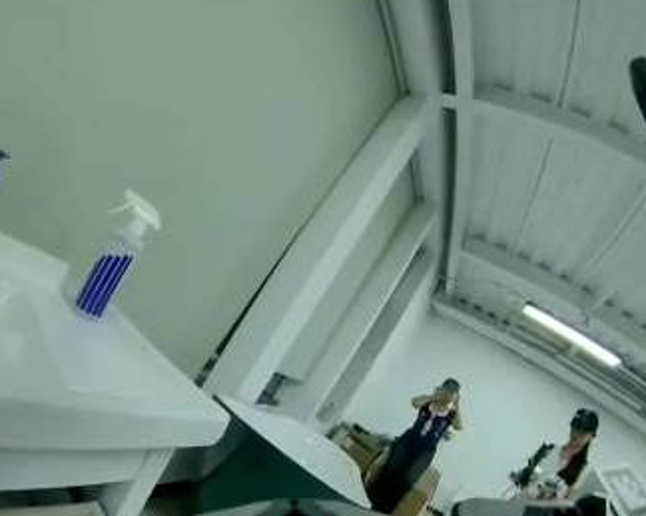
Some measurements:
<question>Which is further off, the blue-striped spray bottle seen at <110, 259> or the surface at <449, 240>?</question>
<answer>the surface at <449, 240></answer>
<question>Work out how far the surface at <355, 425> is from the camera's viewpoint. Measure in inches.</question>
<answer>110 inches</answer>
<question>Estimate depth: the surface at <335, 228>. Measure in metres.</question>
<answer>1.55 metres</answer>
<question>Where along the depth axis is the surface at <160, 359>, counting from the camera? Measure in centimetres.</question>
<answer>46 centimetres</answer>
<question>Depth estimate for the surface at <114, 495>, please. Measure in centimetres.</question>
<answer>28 centimetres</answer>
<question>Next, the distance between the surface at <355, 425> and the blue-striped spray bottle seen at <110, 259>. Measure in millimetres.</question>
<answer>2987 millimetres</answer>
